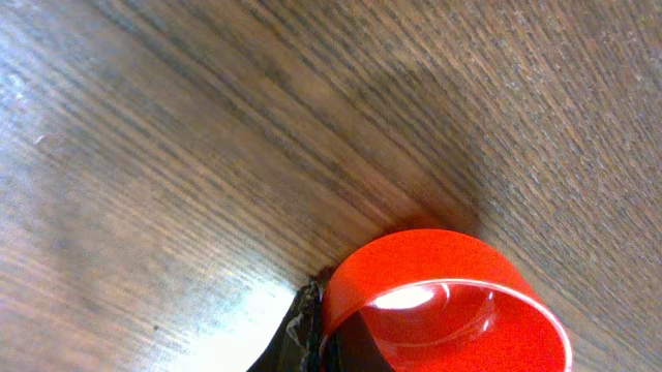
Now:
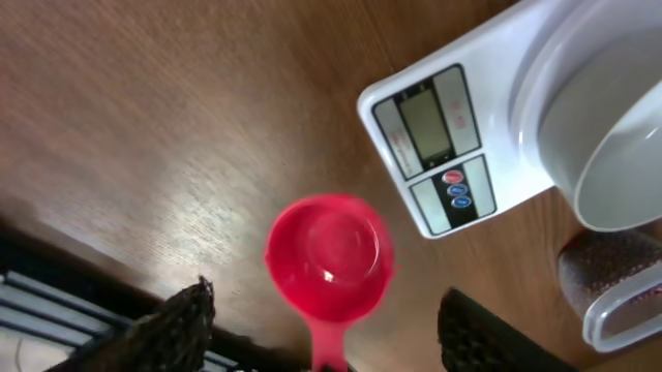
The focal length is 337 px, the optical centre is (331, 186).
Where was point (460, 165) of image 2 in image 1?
out of view
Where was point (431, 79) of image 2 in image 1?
out of view
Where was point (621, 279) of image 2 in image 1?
out of view
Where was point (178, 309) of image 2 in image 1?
on the gripper
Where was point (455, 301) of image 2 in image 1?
on the gripper
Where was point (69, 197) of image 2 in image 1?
out of view
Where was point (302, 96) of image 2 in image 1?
out of view
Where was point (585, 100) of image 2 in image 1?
out of view
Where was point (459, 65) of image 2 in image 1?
out of view
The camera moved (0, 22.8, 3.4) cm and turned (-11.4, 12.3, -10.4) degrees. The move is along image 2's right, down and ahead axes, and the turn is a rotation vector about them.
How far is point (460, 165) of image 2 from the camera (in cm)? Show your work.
Match in image 1: out of view, so can't triangulate
Depth: about 23.6 cm
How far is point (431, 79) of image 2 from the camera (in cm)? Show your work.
Match in image 1: out of view, so can't triangulate
Depth: about 19.0 cm
